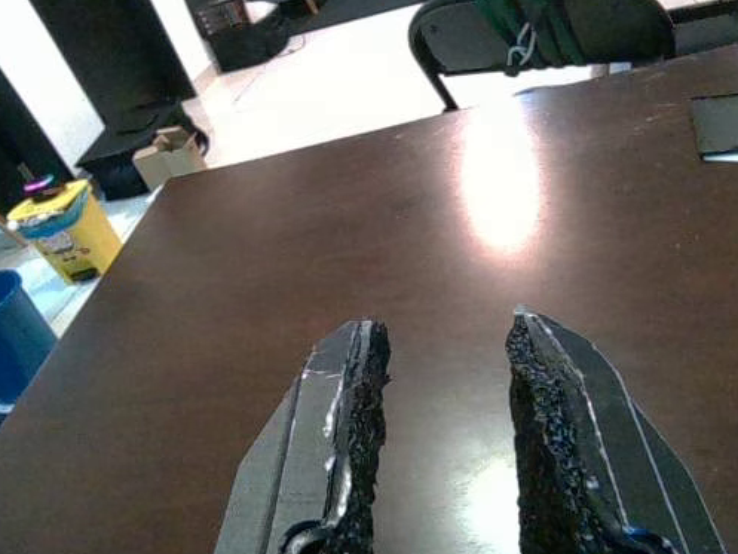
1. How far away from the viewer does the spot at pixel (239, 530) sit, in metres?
In this image, the depth of the spot at pixel (239, 530) is roughly 0.069 metres.
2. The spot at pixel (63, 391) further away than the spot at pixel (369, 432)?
yes
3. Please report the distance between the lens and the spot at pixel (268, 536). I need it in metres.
The camera is separated from the spot at pixel (268, 536) by 0.067 metres.
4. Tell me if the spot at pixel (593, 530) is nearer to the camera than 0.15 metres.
yes
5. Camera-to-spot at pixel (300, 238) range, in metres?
The spot at pixel (300, 238) appears at a camera distance of 0.509 metres.
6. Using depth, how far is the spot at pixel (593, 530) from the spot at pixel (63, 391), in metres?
A string stretched from the spot at pixel (593, 530) to the spot at pixel (63, 391) would measure 0.454 metres.
